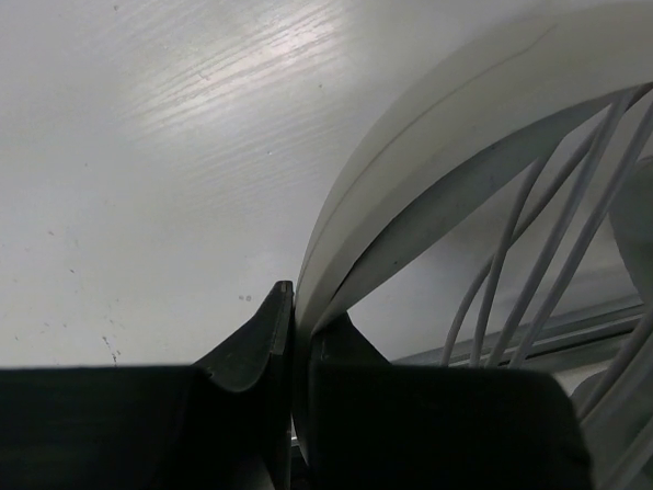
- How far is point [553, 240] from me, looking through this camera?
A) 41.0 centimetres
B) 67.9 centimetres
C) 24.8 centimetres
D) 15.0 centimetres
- C)
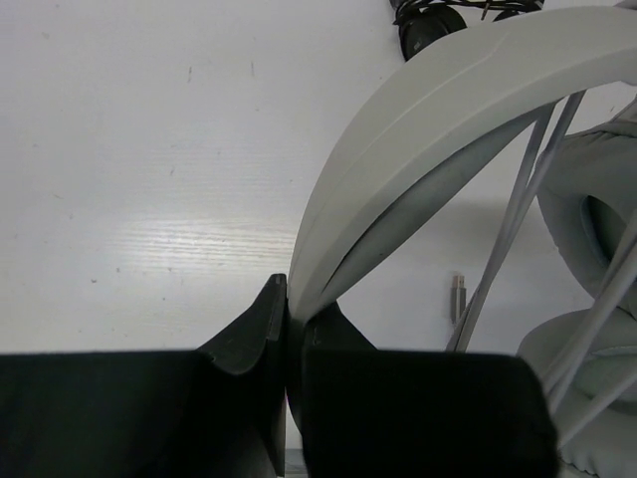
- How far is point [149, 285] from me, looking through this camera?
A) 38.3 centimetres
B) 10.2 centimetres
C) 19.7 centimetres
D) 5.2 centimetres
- A)
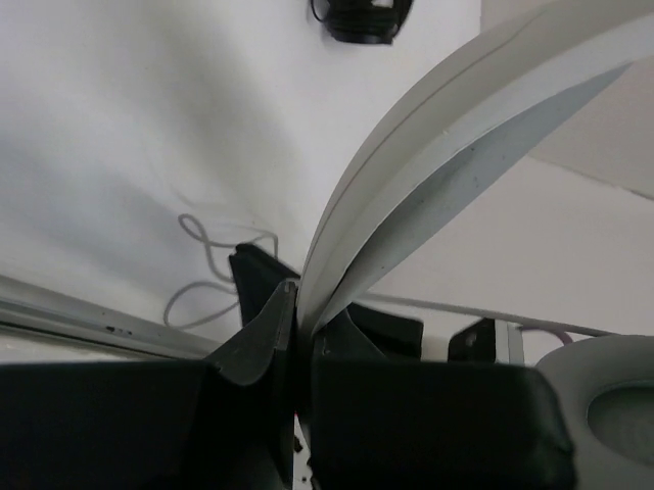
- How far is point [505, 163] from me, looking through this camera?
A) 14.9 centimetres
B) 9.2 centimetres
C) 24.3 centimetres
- B)
